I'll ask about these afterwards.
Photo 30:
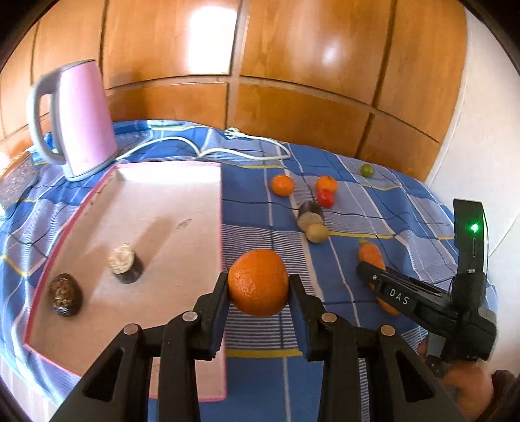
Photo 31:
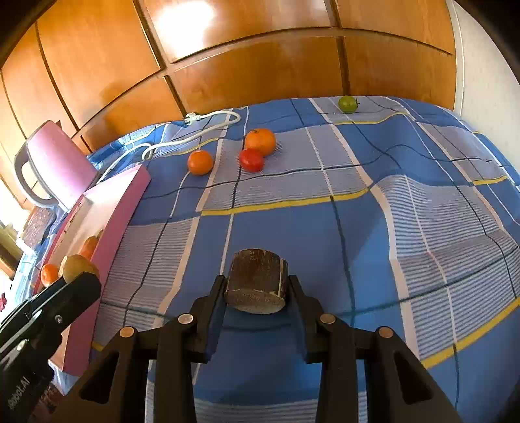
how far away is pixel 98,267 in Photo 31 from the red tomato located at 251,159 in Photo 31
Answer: approximately 20.6 cm
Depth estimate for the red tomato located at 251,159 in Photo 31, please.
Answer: approximately 21.4 cm
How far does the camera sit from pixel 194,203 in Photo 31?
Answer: approximately 21.5 cm
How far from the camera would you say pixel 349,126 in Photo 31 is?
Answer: approximately 24.6 cm
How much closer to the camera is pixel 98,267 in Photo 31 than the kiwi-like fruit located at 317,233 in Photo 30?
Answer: 7.5 cm
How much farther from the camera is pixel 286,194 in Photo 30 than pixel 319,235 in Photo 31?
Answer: 15.5 cm
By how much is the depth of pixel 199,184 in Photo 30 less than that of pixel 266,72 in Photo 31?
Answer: 4.7 cm
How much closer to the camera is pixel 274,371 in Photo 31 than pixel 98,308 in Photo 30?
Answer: 3.7 cm
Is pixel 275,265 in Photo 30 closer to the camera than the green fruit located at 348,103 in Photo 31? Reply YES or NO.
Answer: YES
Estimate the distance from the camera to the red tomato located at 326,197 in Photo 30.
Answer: approximately 30.0 cm
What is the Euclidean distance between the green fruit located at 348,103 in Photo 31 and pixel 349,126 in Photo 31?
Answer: approximately 6.0 cm
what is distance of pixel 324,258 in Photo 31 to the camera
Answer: approximately 13.5 cm
